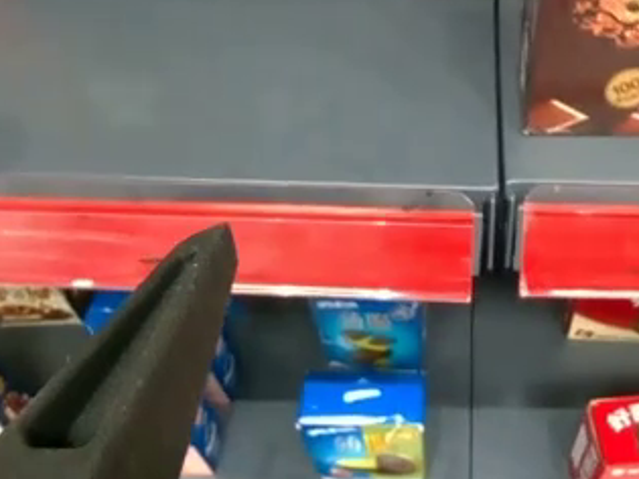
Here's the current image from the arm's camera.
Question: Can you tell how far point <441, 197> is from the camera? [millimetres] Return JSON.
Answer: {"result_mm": 266}

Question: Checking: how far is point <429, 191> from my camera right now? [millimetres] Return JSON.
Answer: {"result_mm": 267}

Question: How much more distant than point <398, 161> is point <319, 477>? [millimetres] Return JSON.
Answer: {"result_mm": 311}

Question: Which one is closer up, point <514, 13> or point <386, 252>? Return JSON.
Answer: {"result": "point <386, 252>"}

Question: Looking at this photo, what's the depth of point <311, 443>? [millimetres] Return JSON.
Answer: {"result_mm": 530}

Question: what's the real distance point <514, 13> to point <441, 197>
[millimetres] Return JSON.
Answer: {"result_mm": 133}

